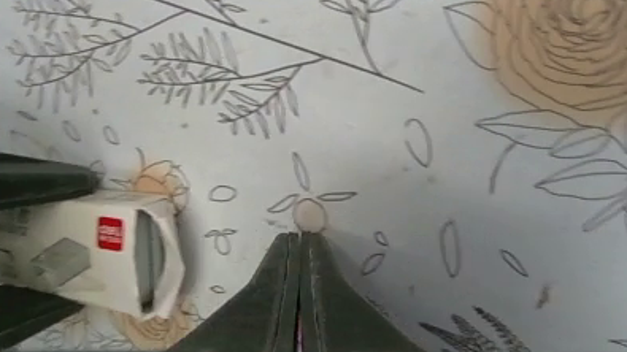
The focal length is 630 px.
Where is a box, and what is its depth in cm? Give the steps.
Pixel: (92, 251)
Edge pixels: (80, 303), (89, 196)
Apparent span = sqrt((89 - 80)^2 + (303 - 196)^2) = 107 px
Real span ≈ 2.9 cm
Distance = focal length * real span / apparent span = 630 * 2.9 / 107 = 17.1 cm
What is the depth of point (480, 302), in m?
0.137
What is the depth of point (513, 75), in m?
0.125
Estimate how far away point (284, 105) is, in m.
0.150
